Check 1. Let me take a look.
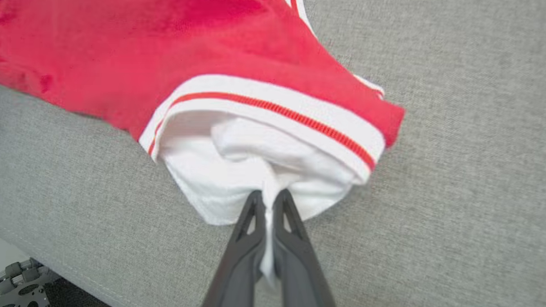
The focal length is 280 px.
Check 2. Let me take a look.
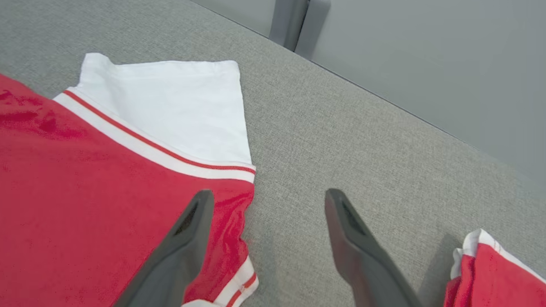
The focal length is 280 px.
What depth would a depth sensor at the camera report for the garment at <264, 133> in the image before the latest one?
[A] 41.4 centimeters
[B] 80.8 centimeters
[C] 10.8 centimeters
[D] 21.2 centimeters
[C] 10.8 centimeters
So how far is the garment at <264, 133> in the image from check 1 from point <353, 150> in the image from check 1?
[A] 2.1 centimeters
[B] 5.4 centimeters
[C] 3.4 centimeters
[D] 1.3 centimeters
[C] 3.4 centimeters
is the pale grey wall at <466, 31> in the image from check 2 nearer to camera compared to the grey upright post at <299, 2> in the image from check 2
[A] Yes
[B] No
[A] Yes
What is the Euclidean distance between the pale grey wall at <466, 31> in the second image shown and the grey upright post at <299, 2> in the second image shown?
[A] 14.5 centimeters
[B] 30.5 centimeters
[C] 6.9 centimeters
[B] 30.5 centimeters
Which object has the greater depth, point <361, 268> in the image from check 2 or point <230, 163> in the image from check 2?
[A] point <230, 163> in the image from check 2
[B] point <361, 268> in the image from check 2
[A] point <230, 163> in the image from check 2
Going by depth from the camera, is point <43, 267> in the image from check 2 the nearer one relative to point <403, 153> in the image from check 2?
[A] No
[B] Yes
[B] Yes
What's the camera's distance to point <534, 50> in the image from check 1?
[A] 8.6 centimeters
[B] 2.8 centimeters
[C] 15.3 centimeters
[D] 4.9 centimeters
[C] 15.3 centimeters
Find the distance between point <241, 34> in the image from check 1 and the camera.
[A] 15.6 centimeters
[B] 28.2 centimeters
[A] 15.6 centimeters
